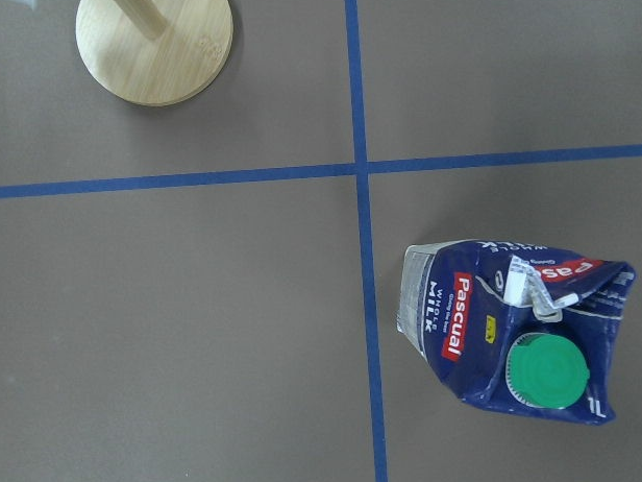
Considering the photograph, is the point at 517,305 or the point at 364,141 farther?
the point at 364,141

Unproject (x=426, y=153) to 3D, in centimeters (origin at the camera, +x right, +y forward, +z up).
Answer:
(8.7, 39.9, 7.2)

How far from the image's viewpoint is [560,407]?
8.50 inches

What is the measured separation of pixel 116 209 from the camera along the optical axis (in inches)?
15.93

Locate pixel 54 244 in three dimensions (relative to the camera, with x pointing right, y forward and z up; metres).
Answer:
(-0.222, 0.405, -0.003)

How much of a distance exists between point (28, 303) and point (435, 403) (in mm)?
348

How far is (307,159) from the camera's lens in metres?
0.401

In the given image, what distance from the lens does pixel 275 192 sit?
1.318ft

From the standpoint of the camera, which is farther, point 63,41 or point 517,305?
point 63,41

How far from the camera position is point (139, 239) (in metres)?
0.404

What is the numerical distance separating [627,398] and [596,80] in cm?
26.1

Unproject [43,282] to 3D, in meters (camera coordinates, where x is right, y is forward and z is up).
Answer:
(-0.232, 0.405, -0.034)

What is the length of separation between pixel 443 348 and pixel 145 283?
0.253 metres

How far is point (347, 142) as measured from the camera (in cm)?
40.1

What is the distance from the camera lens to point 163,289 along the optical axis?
1.322ft

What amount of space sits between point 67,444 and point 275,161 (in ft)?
0.962

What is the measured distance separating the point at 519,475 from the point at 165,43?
45.5 centimetres

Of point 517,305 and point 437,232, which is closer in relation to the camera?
point 517,305

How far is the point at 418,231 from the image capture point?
1.306 ft

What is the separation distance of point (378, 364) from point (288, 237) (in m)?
0.129

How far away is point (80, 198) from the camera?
0.405m
